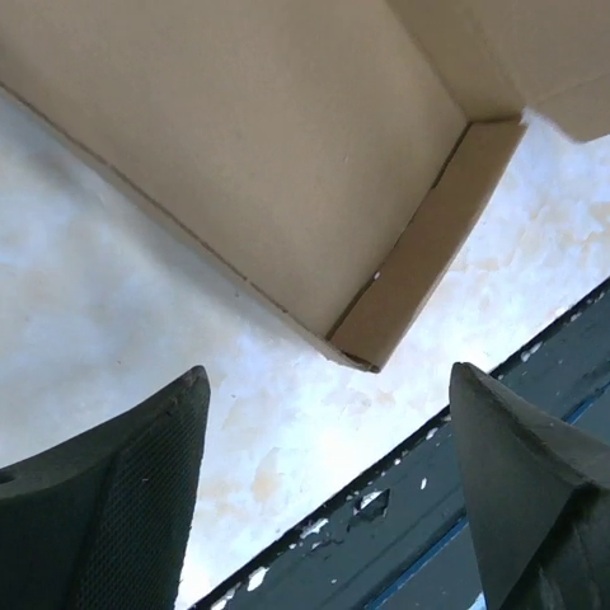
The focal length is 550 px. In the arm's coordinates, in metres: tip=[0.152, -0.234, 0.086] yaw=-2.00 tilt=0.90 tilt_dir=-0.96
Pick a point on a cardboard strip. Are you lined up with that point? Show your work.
Cardboard strip: at (366, 336)
Spot straight below the gripper: (228, 333)
Gap right in the image ≈ 0.049 m
Gap up in the image ≈ -0.002 m
Image right, in the arm's axes = (cos(yaw), sin(yaw)) = (cos(-2.00), sin(-2.00)) = (-0.416, -0.909)
Image up, in the arm's axes = (-sin(yaw), cos(yaw)) = (0.909, -0.416)
Move = gap right · image right + gap up · image up = 0.049 · (-0.416, -0.909) + (-0.002) · (0.909, -0.416) = (-0.022, -0.044) m
New position = tip + move = (0.152, -0.234) + (-0.022, -0.044) = (0.130, -0.278) m
Length of the move = √((-0.022)² + (-0.044)²) = 0.049 m
Lined up (within 0.02 m)? 0.049 ≥ 0.02, so no
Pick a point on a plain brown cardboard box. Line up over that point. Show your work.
Plain brown cardboard box: at (299, 123)
Spot straight below the gripper: (228, 333)
Gap right in the image ≈ 0.029 m
Gap up in the image ≈ 0.080 m
Image right, in the arm's axes = (cos(yaw), sin(yaw)) = (cos(-2.00), sin(-2.00)) = (-0.416, -0.909)
Image up, in the arm's axes = (-sin(yaw), cos(yaw)) = (0.909, -0.416)
Move = gap right · image right + gap up · image up = 0.029 · (-0.416, -0.909) + 0.080 · (0.909, -0.416) = (0.061, -0.060) m
New position = tip + move = (0.152, -0.234) + (0.061, -0.060) = (0.213, -0.294) m
Length of the move = √(0.061² + (-0.060)²) = 0.086 m
Lined up before the move (within 0.02 m)? 0.086 ≥ 0.02, so no
